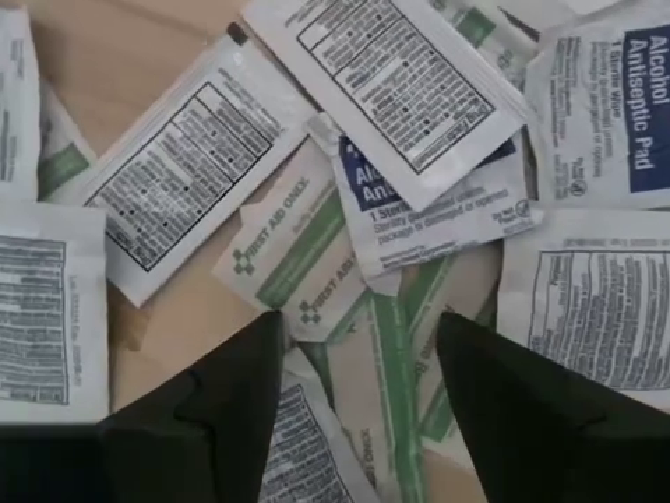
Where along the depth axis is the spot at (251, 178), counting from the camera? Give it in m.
Around 0.086 m.
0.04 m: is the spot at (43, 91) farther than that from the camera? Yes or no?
Yes.
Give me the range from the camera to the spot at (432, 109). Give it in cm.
It's roughly 8.8 cm from the lens.
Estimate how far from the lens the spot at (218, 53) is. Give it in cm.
Maybe 8.4 cm.
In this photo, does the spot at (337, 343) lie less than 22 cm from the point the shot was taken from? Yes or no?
Yes.
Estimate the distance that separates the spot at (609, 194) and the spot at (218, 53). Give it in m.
0.081 m or so.
